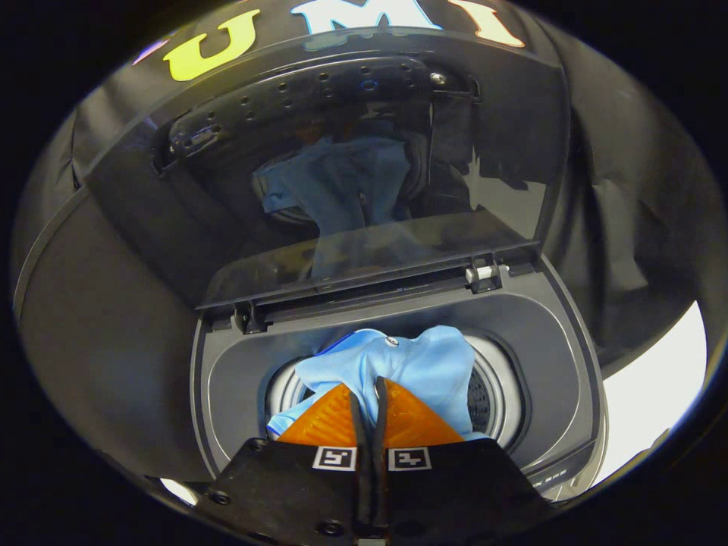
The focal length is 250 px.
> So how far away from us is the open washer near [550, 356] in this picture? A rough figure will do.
Roughly 0.15 m.
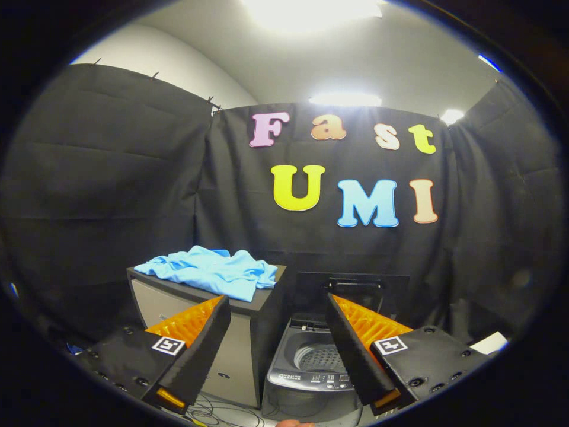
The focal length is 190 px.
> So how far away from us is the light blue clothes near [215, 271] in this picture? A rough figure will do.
Roughly 0.42 m.
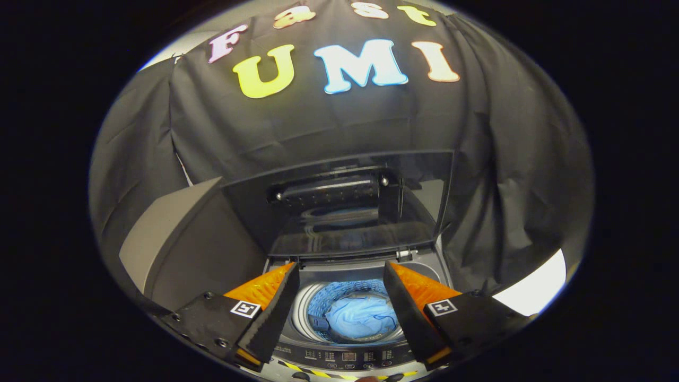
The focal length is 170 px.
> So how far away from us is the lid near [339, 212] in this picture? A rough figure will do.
Roughly 0.26 m.
